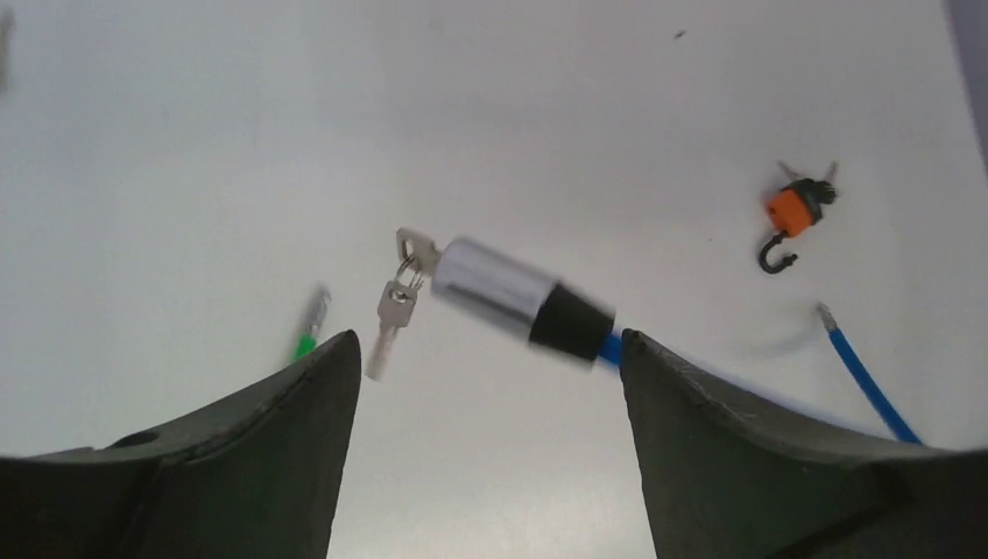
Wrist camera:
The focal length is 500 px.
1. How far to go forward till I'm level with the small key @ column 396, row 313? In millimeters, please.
147 mm
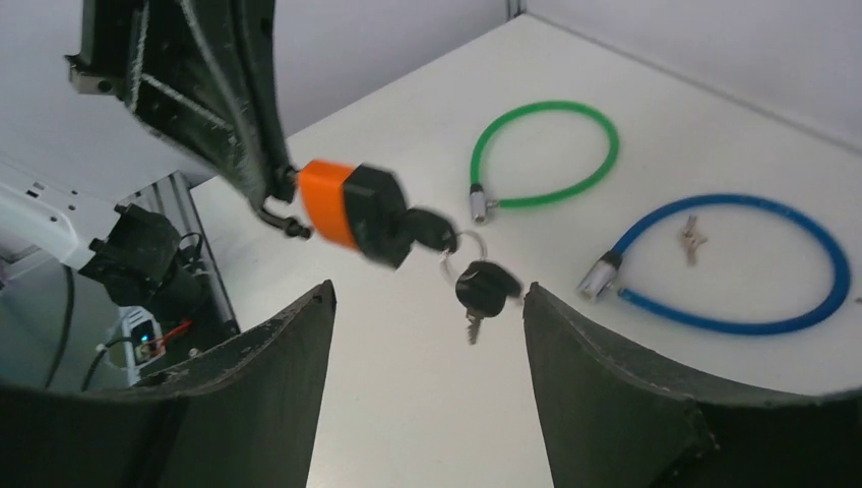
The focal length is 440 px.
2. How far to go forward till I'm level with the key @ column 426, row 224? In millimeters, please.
28 mm
